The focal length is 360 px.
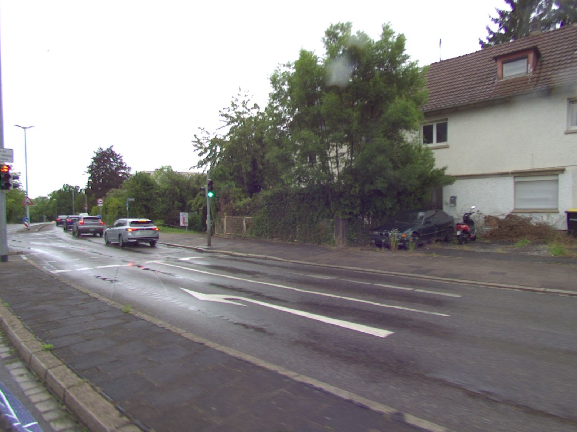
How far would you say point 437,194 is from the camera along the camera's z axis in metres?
17.6

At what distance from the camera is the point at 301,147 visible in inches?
535

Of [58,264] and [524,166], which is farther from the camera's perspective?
[524,166]

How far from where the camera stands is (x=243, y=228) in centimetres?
2035

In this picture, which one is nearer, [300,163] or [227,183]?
[300,163]

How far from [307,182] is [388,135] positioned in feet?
11.4

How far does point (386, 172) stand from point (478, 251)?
4.10m

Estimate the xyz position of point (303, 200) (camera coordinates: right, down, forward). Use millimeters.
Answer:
(688, -691, 16256)

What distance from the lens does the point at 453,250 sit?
12.3 metres

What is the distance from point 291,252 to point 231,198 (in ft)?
30.0

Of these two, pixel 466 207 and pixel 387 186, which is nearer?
pixel 387 186

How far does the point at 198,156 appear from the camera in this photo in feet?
91.8

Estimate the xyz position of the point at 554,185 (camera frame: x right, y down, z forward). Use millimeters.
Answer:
(10657, -1169, 14487)

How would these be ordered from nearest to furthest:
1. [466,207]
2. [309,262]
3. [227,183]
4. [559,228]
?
[309,262]
[559,228]
[466,207]
[227,183]

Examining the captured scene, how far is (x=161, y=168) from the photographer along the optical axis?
74722 millimetres

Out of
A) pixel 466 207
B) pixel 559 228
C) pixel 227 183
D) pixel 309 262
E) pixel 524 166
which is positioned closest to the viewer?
pixel 309 262

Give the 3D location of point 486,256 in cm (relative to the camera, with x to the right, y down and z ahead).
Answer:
(605, 121, 1102)

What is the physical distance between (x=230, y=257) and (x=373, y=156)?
263 inches

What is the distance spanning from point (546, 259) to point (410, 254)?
3742 mm

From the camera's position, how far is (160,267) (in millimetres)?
11208

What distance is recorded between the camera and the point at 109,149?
75.5 m

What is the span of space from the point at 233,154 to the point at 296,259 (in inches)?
662

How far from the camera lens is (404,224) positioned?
13468mm
